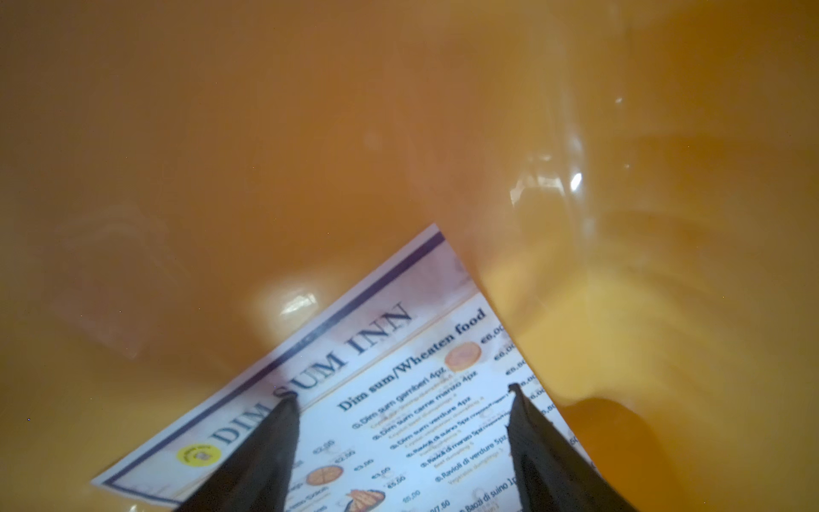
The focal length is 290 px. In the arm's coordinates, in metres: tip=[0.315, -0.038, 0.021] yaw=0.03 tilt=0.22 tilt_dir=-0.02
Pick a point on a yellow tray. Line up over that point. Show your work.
Yellow tray: at (222, 132)
Spot straight below the gripper: (396, 383)
Gap right in the image: about -0.036 m
Gap up in the image: about 0.081 m
Image right, in the arm's axes = (cos(yaw), sin(yaw)) = (cos(0.03), sin(0.03)) = (1.000, 0.030)
Image up, in the arm's axes = (-sin(yaw), cos(yaw)) = (-0.030, 1.000)
Move = gap right * image right + gap up * image up = -0.036 * (1.000, 0.030) + 0.081 * (-0.030, 1.000) = (-0.038, 0.080) m
Goal = tip + move = (0.315, -0.038) + (-0.038, 0.080) = (0.277, 0.042) m
Distance to move = sqrt((-0.038)^2 + 0.080^2) = 0.089 m
Lined up already (within 0.02 m)? 0.089 >= 0.02, so no
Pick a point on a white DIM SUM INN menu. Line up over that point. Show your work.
White DIM SUM INN menu: at (386, 341)
Spot straight below the gripper: (396, 383)
Gap right in the image: about -0.003 m
Gap up in the image: about 0.020 m
Image right, in the arm's axes = (cos(yaw), sin(yaw)) = (cos(0.03), sin(0.03)) = (1.000, 0.030)
Image up, in the arm's axes = (-sin(yaw), cos(yaw)) = (-0.030, 1.000)
Move = gap right * image right + gap up * image up = -0.003 * (1.000, 0.030) + 0.020 * (-0.030, 1.000) = (-0.004, 0.020) m
Goal = tip + move = (0.315, -0.038) + (-0.004, 0.020) = (0.311, -0.018) m
Distance to move = sqrt((-0.004)^2 + 0.020^2) = 0.02040 m
Lined up already (within 0.02 m)? 0.02040 >= 0.02, so no
